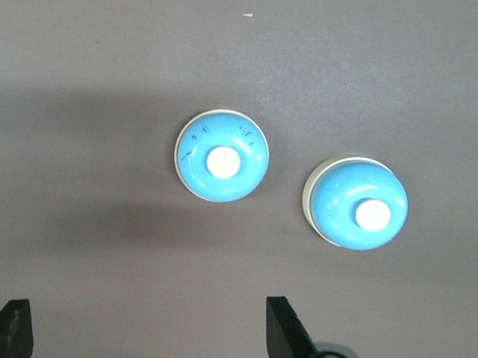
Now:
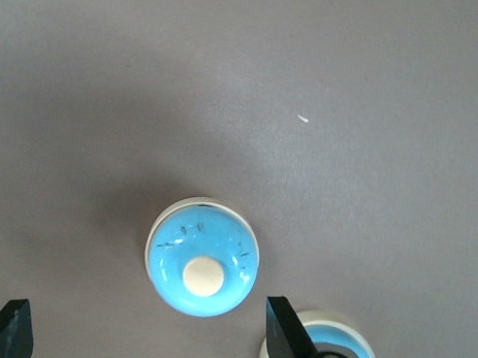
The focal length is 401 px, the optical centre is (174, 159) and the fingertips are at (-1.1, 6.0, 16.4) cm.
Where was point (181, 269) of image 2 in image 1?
[205, 166]
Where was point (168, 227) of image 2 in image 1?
[183, 142]
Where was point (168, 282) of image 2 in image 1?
[201, 181]
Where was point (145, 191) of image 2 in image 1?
[156, 129]
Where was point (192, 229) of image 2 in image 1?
[200, 134]
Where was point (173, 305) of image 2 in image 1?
[215, 199]
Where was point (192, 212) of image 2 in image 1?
[196, 123]
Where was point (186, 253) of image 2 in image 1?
[203, 152]
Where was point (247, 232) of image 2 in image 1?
[243, 118]
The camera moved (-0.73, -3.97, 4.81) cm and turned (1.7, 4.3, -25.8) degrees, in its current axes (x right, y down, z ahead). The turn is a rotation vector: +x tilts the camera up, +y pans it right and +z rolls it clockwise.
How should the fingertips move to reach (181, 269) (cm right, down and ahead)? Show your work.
Match in image 1: (205, 166)
Lens distortion: small
With the camera's turn undone = (205, 166) rotated by (-1.7, -4.3, 25.8) degrees = (167, 184)
Parallax in y = 184 - 269 = -85 px
Pixels from centre = 184 - 159 = 25 px
Depth = (focal length * move down - pixels from centre * move ahead) / parallax = (401 * (-3.97) - 25 * 4.81) / (-85) = (-1591.97 - 120.25) / (-85) = -1712.22 / (-85) = 20.1 cm
Right of the camera = (x - centre x) * depth / focal length = (181 - 174) * 20.1 / 401 = 0.4 cm
Down from the camera = (y - centre y) * depth / focal length = (269 - 159) * 20.1 / 401 = 5.5 cm
From the fingertips = (right, down, depth) - fingertips = (0.4, 5.5, 20.1) - (-1.1, 6.0, 16.4) = (1.5, -0.5, 3.7) cm
Would the fingertips close on that exact spot? no
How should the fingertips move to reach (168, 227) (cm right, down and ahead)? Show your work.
Match in image 1: (183, 142)
Lens distortion: small
With the camera's turn undone = (183, 142) rotated by (-1.7, -4.3, 25.8) degrees = (158, 152)
Parallax in y = 152 - 227 = -75 px
Pixels from centre = 152 - 159 = -7 px
Depth = (focal length * move down - pixels from centre * move ahead) / parallax = (401 * (-3.97) - (-7) * 4.81) / (-75) = (-1591.97 - (-33.67)) / (-75) = -1558.3 / (-75) = 20.8 cm
Right of the camera = (x - centre x) * depth / focal length = (168 - 174) * 20.8 / 401 = -0.3 cm
Down from the camera = (y - centre y) * depth / focal length = (227 - 159) * 20.8 / 401 = 3.5 cm
From the fingertips = (right, down, depth) - fingertips = (-0.3, 3.5, 20.8) - (-1.1, 6.0, 16.4) = (0.8, -2.5, 4.4) cm
Would the fingertips close on that exact spot? no
